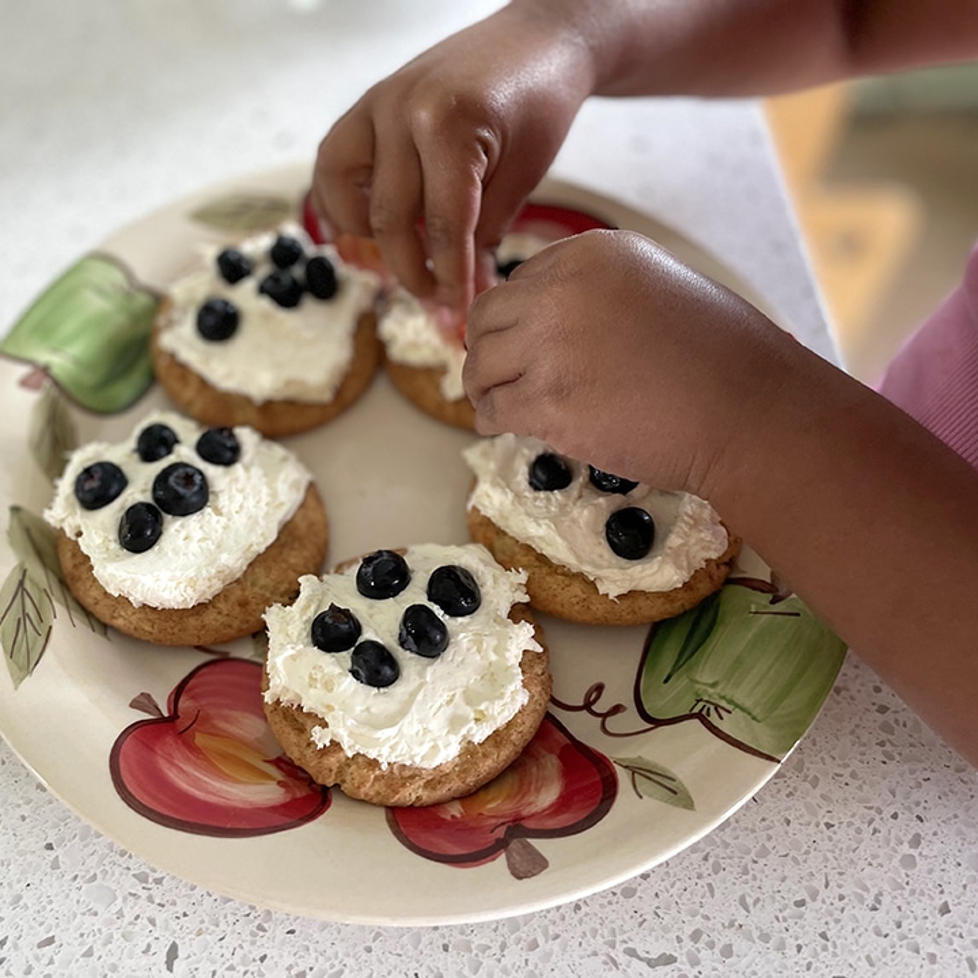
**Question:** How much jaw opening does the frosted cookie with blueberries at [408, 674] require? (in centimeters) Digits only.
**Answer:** 7.3

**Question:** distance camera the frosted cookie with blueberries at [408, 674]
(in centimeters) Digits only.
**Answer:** 40.1

